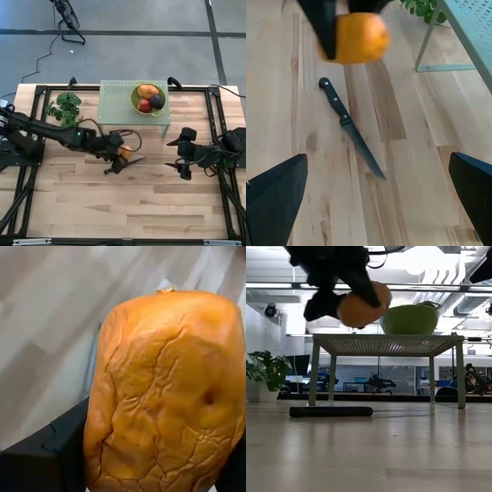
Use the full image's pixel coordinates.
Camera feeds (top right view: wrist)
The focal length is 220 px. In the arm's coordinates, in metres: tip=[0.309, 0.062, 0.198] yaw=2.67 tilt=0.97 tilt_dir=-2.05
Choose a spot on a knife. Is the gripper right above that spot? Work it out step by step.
Knife: at (356, 138)
Where the gripper would land: (367, 233)
Gap right in the image ~ -0.016 m
Gap up in the image ~ 0.135 m
Image right, in the arm's axes = (cos(yaw), sin(yaw)) = (cos(2.67), sin(2.67)) = (-0.891, 0.454)
Image up, in the arm's axes = (-sin(yaw), cos(yaw)) = (-0.454, -0.891)
Move = gap right * image right + gap up * image up = -0.016 * (-0.891, 0.454) + 0.135 * (-0.454, -0.891) = (-0.047, -0.128) m
Target = tip + move = (0.309, 0.062) + (-0.047, -0.128) = (0.262, -0.066) m
Length of the move = sqrt((-0.047)**2 + (-0.128)**2) = 0.136 m
Lined up (within 0.02 m)? 0.136 >= 0.02, so no
